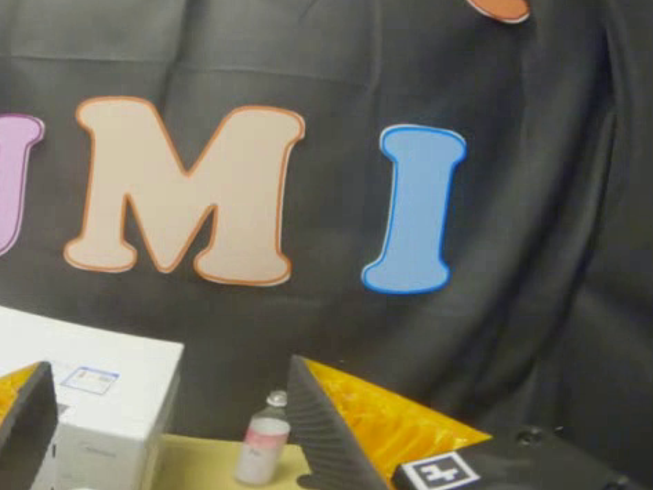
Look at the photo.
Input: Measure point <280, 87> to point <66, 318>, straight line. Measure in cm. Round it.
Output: It comes to 59 cm.
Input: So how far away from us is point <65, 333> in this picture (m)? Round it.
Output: Around 0.54 m.
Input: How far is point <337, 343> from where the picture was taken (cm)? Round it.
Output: That's 75 cm.
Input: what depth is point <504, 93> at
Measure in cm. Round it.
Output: The camera is 75 cm from point <504, 93>.
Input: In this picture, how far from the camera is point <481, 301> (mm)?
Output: 786 mm.
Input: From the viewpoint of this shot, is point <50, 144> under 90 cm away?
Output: Yes.
